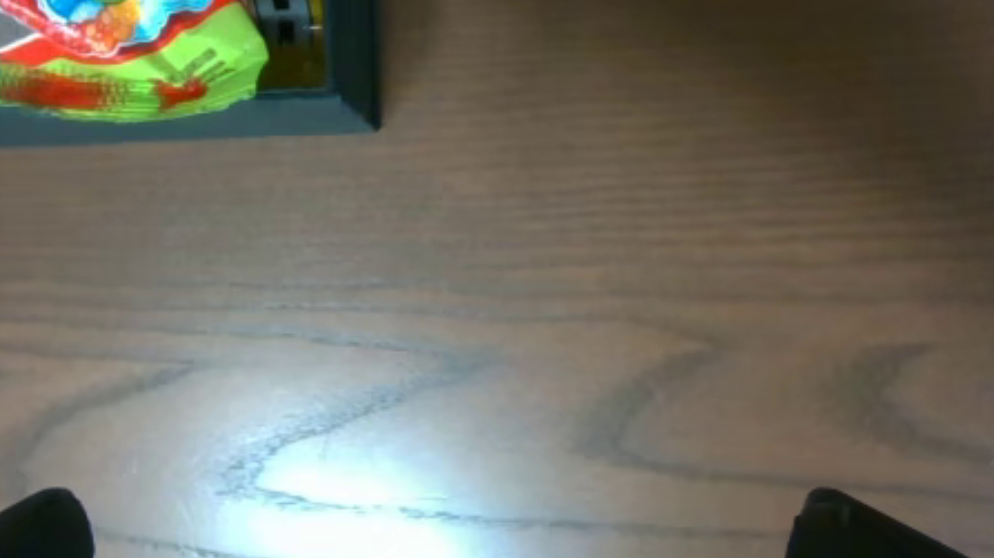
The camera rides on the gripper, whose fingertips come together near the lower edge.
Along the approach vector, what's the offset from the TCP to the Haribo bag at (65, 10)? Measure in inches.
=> Approx. 3.8 inches.
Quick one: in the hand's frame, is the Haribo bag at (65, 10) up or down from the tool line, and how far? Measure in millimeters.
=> Up 60 millimeters.
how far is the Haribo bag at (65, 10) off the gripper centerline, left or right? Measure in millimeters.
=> Left 82 millimeters.
